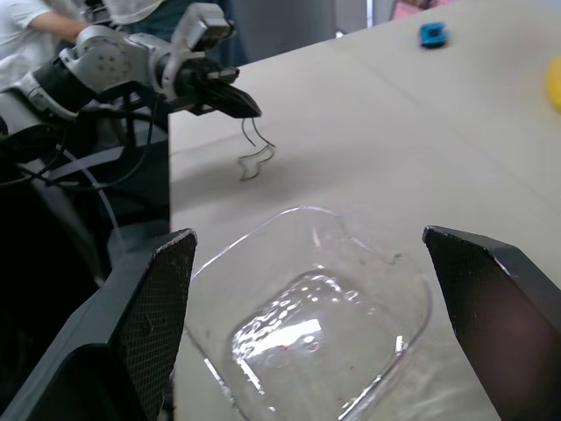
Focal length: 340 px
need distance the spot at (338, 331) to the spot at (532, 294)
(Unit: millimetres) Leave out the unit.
243
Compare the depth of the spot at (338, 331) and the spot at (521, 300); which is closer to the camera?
spot at (521, 300)
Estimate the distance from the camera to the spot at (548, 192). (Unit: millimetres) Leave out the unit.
343
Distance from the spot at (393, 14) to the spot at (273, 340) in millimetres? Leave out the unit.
1129
